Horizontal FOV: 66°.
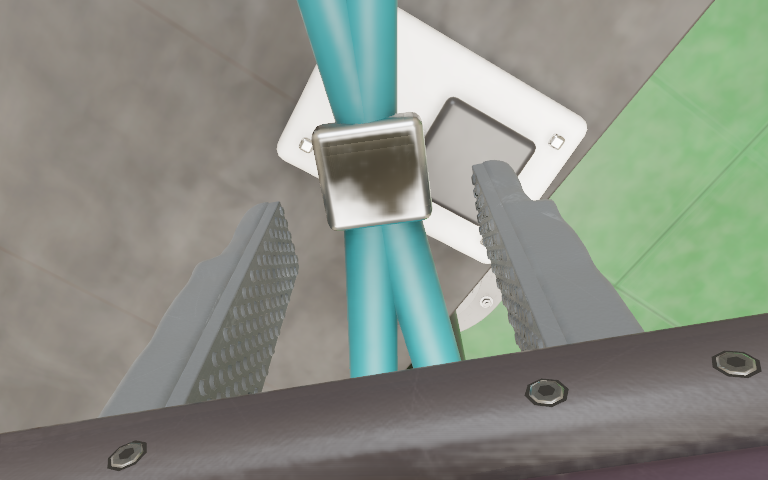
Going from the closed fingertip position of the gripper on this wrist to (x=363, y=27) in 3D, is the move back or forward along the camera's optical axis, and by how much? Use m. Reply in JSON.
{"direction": "back", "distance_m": 0.039}

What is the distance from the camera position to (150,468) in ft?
0.226

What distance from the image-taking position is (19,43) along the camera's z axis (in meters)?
0.282

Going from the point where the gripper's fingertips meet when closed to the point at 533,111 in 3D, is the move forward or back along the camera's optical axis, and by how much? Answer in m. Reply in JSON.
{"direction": "forward", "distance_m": 0.095}

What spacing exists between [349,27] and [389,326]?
0.089 meters

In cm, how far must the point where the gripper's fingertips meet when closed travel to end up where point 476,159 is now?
11.1

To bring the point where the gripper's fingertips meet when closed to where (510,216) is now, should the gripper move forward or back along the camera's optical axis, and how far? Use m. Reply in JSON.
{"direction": "back", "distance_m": 0.048}

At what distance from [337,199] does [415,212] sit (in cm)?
2.2

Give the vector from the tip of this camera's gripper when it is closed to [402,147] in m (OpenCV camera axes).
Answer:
(0.006, -0.017, -0.029)

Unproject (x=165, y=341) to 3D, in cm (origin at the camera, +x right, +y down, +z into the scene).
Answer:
(-4.3, 2.0, 11.7)

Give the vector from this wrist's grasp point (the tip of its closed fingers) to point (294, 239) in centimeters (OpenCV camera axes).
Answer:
(-4.8, 0.7, 13.9)

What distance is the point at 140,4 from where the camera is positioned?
27.4 centimetres

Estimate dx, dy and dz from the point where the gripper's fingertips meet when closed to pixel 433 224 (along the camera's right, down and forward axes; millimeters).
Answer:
(26, -1, 120)

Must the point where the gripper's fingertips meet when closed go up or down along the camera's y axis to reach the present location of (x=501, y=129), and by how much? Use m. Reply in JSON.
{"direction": "up", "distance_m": 0.045}

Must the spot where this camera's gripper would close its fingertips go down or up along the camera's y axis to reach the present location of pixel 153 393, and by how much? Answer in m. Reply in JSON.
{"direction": "down", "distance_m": 0.033}

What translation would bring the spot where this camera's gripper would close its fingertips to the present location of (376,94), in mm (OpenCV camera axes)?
(-1, -31, -32)

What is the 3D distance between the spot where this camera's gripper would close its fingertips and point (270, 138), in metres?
0.136

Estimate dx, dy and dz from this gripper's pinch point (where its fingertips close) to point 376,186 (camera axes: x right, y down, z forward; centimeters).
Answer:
(-0.1, -0.8, -2.5)

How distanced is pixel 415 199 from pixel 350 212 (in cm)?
1.8

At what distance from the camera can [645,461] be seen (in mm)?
57
